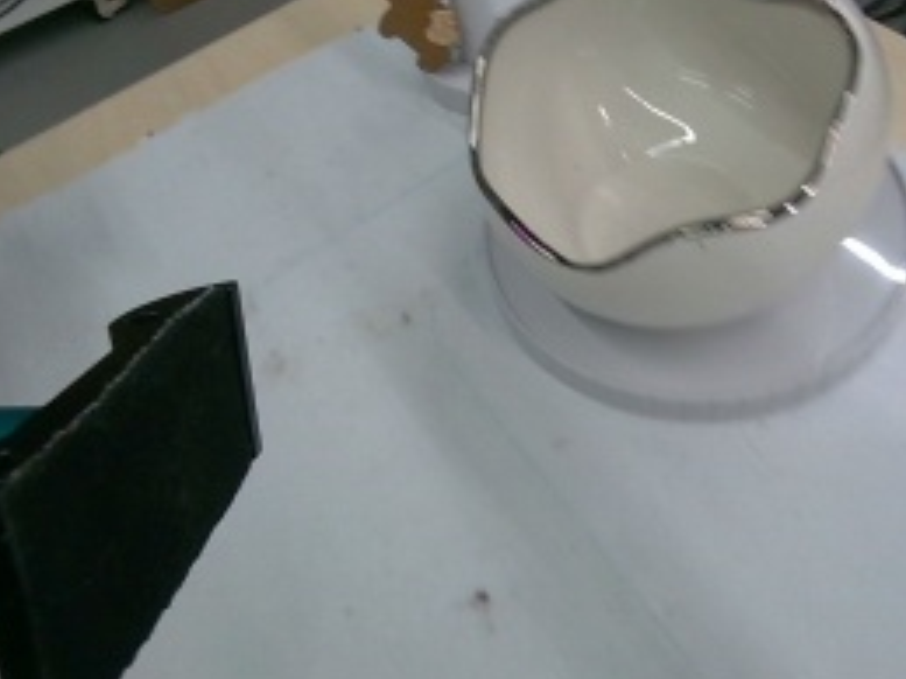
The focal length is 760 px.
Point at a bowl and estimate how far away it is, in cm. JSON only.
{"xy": [683, 96], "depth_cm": 28.7}
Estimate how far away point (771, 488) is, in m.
0.25
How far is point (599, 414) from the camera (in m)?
0.27
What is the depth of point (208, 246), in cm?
34.7
